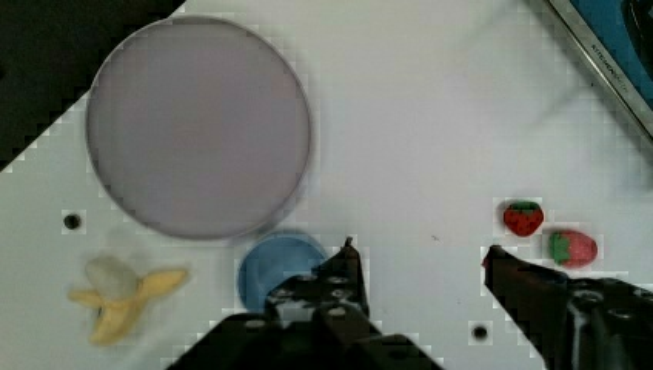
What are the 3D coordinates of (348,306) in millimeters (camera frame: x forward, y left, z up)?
(115, -4, -31)

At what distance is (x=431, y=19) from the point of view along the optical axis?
0.551m

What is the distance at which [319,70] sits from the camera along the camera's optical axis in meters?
0.551

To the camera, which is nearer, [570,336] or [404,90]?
[570,336]

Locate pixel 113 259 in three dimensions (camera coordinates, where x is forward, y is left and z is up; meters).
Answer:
(0.548, 0.252, -0.093)

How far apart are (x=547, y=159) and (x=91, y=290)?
54.1cm

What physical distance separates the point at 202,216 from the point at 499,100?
0.359m

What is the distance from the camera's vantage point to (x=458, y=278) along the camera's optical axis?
1.771ft

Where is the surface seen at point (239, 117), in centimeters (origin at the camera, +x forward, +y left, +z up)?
(52.2, 10.3, 6.7)

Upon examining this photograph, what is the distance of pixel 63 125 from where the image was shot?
55.3 cm

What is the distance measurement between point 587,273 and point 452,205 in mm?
169

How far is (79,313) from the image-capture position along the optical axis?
21.48 inches

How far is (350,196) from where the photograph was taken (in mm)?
545

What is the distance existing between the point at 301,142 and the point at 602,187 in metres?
0.345

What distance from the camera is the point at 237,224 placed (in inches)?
20.47

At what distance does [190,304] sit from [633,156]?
532 mm

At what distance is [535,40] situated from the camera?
54.8 cm

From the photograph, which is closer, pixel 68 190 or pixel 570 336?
pixel 570 336

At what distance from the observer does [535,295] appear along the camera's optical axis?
14.8 cm

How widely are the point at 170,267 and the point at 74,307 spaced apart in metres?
0.118
